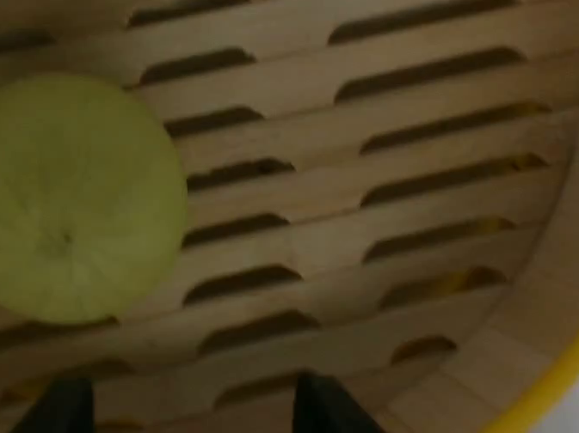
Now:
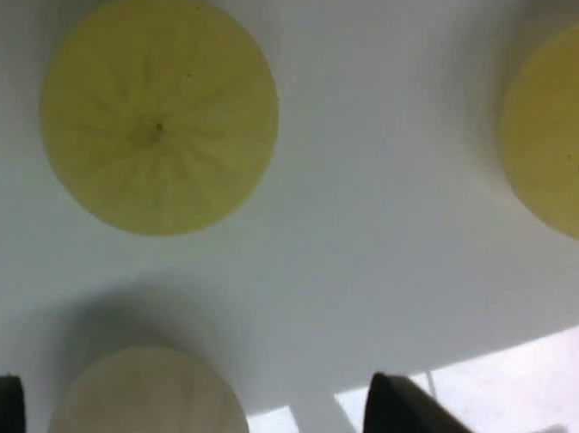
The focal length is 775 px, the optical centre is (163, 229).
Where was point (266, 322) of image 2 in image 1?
out of view
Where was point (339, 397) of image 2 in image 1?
out of view
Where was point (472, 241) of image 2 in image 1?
out of view
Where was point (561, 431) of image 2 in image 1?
out of view
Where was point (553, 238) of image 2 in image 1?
out of view
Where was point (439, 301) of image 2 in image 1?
out of view
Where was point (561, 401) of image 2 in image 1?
out of view
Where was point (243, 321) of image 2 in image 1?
out of view
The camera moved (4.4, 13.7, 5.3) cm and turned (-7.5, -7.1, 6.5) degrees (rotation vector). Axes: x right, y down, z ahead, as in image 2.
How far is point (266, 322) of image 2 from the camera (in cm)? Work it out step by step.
In image 1: out of view, so can't triangulate
Depth by eye ≈ 21.7 cm
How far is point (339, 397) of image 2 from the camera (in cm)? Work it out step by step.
In image 1: out of view, so can't triangulate
Depth by eye ≈ 22.3 cm
